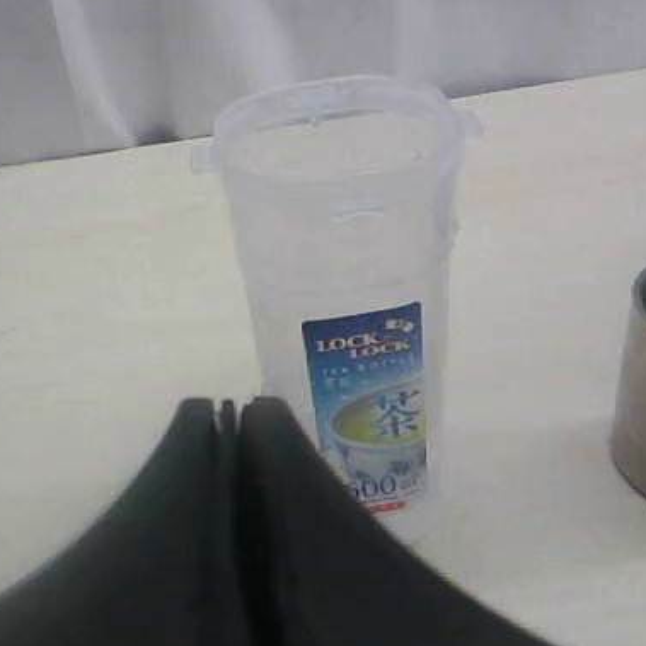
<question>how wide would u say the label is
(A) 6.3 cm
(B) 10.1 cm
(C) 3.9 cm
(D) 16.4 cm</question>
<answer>C</answer>
